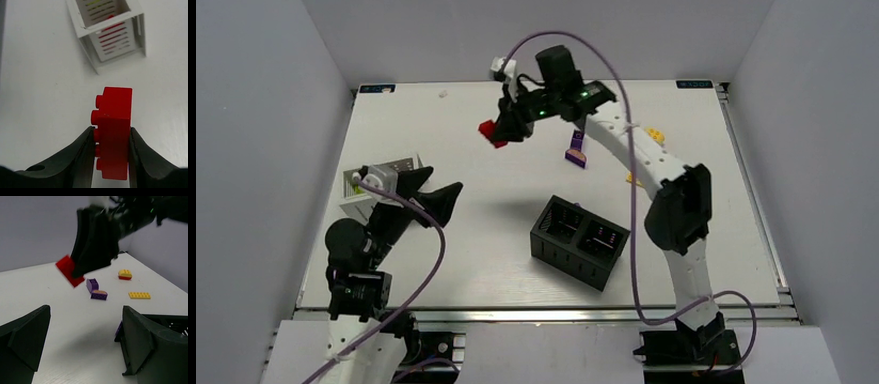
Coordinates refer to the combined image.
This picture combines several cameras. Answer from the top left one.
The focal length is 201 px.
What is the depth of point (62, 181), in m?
0.06
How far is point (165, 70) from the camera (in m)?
0.41
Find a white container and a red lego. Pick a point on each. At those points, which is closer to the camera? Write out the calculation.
White container: at (109, 25), depth ~ 30.3 cm
Red lego: at (113, 111), depth ~ 11.9 cm
Comparison: 11.9 < 30.3
Closer to the camera: red lego
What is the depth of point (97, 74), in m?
0.43
